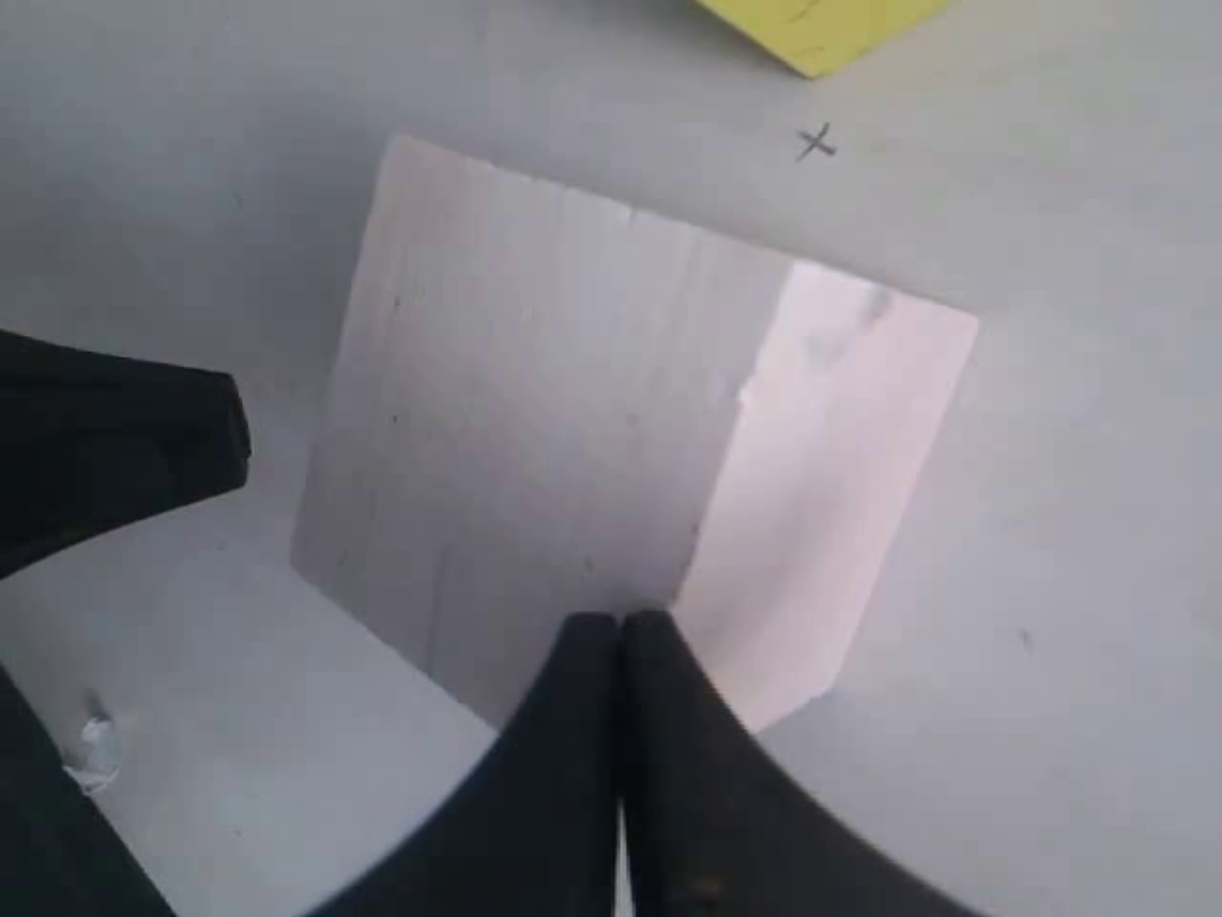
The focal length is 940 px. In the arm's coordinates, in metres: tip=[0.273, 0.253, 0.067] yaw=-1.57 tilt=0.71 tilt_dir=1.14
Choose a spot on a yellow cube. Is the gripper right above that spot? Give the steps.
Yellow cube: at (816, 37)
Where the gripper would land: (756, 624)
Gap right in the image ≈ -0.012 m (measured parallel to the ground, though from here the point appears right of the landing spot)
Gap up in the image ≈ 0.102 m
Image right, in the arm's axes = (cos(yaw), sin(yaw)) = (cos(-1.57), sin(-1.57)) = (0.001, -1.000)
Image up, in the arm's axes = (-sin(yaw), cos(yaw)) = (1.000, 0.001)
Move = gap right * image right + gap up * image up = -0.012 * (0.001, -1.000) + 0.102 * (1.000, 0.001) = (0.102, 0.012) m
New position = tip + move = (0.273, 0.253) + (0.102, 0.012) = (0.375, 0.265) m
Distance to move = sqrt(0.102^2 + 0.012^2) = 0.103 m
Lined up (within 0.02 m)? 0.103 >= 0.02, so no
